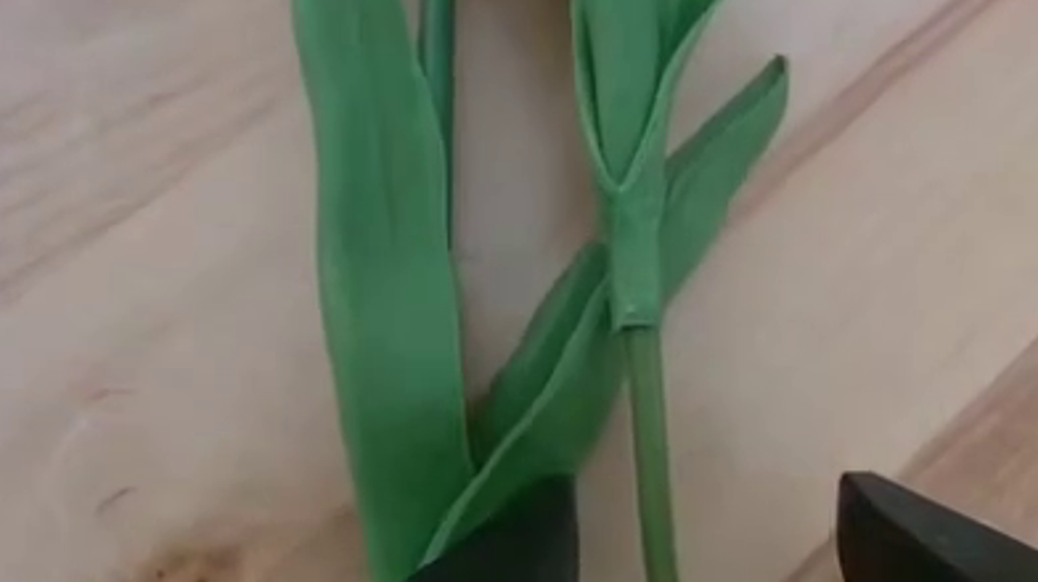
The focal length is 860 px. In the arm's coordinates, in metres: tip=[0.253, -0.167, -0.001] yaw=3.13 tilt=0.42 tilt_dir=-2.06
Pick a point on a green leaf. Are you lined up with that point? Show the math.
Green leaf: at (385, 260)
Spot straight below the gripper: (684, 510)
Error right in the image ≈ -0.039 m
Error up in the image ≈ 0.033 m
Image right, in the arm's axes = (cos(yaw), sin(yaw)) = (cos(3.13), sin(3.13)) = (-1.000, 0.012)
Image up, in the arm's axes = (-sin(yaw), cos(yaw)) = (-0.012, -1.000)
Move = error right · image right + error up · image up = -0.039 · (-1.000, 0.012) + 0.033 · (-0.012, -1.000) = (0.039, -0.033) m
Goal = tip + move = (0.253, -0.167) + (0.039, -0.033) = (0.292, -0.200) m
Length of the move = √(0.039² + (-0.033)²) = 0.051 m
Lined up (within 0.02 m)? 0.051 ≥ 0.02, so no
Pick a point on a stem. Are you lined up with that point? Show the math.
Stem: at (644, 350)
Spot straight below the gripper: (684, 510)
Error right in the image ≈ -0.006 m
Error up in the image ≈ 0.022 m
Image right, in the arm's axes = (cos(yaw), sin(yaw)) = (cos(3.13), sin(3.13)) = (-1.000, 0.012)
Image up, in the arm's axes = (-sin(yaw), cos(yaw)) = (-0.012, -1.000)
Move = error right · image right + error up · image up = -0.006 · (-1.000, 0.012) + 0.022 · (-0.012, -1.000) = (0.006, -0.022) m
Goal = tip + move = (0.253, -0.167) + (0.006, -0.022) = (0.259, -0.189) m
Length of the move = √(0.006² + (-0.022)²) = 0.023 m
Lined up (within 0.02 m)? 0.023 ≥ 0.02, so no
